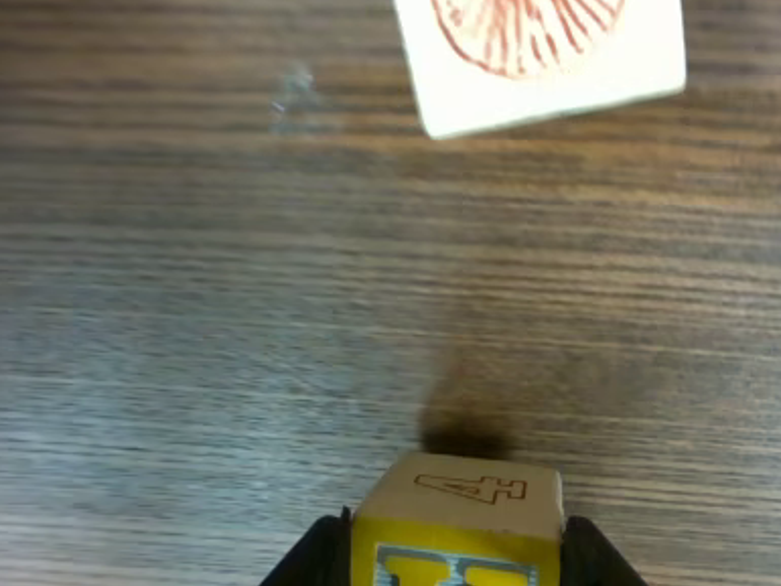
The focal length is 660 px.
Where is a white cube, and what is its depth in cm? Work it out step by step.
Position in the image: (540, 25)
Edge pixels: (405, 42), (680, 20)
Apparent span = √((680 - 405)² + (42 - 20)²) = 276 px
True span ≈ 3.0 cm
Depth = focal length · true span / apparent span = 660 · 3.0 / 276 = 7.2 cm
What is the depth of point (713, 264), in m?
0.111
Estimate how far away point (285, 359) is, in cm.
12.3
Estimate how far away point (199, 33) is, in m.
0.104
